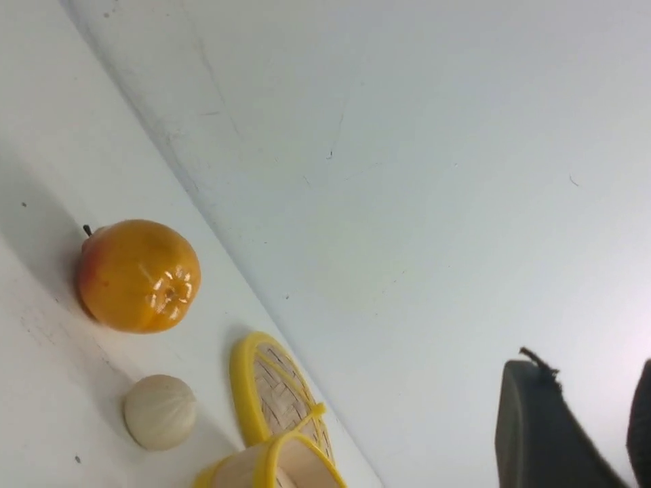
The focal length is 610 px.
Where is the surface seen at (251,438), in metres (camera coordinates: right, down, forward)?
(-0.068, 0.180, 0.568)

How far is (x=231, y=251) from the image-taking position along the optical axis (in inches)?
31.16

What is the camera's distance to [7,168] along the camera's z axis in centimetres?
42.5

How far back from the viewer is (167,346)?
0.516m

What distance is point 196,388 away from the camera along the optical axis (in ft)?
1.736

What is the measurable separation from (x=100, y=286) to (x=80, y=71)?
0.320 meters

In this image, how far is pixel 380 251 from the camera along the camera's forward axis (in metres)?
0.792

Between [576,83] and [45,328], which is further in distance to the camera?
[576,83]

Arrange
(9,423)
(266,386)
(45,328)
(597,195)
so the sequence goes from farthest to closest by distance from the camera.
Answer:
(597,195)
(266,386)
(45,328)
(9,423)

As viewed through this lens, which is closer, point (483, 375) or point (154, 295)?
point (154, 295)

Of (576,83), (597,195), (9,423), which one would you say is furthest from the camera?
(597,195)

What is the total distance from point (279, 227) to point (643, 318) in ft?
1.717

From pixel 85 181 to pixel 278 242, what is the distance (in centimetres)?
30.4

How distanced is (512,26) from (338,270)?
0.360 m

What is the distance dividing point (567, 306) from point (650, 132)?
25.5 cm

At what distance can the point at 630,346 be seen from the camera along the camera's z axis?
2.840 ft

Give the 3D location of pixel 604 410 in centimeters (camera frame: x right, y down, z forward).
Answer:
(43.0, 25.7, 92.8)

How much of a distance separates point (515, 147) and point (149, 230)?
1.536 feet

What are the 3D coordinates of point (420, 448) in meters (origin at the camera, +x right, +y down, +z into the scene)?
(0.150, 0.324, 0.963)

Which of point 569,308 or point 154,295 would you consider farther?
point 569,308

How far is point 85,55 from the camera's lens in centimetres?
67.0

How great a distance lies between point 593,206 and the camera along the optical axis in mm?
756

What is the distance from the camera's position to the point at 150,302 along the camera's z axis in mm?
415
